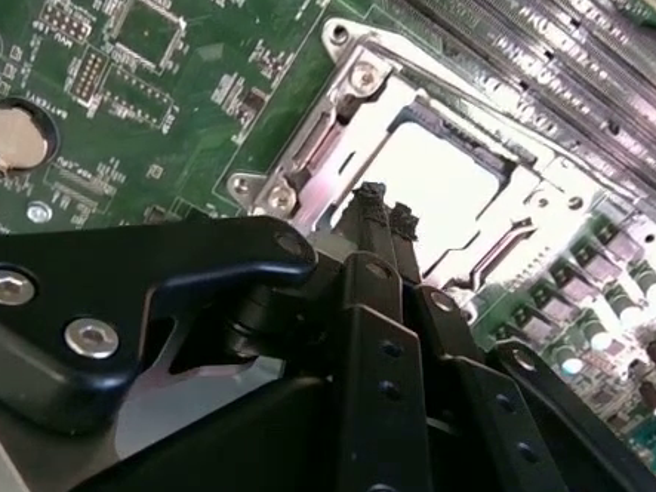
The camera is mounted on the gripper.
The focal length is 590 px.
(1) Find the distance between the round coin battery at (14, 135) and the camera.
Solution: Somewhere near 17.7cm.
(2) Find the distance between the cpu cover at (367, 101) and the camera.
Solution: Somewhere near 17.1cm.
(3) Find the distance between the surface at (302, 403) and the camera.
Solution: Somewhere near 8.2cm.
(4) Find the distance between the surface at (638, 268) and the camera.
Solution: Somewhere near 20.6cm.
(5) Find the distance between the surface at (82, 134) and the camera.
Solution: Somewhere near 18.3cm.
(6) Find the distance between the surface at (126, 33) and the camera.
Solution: Somewhere near 16.8cm.
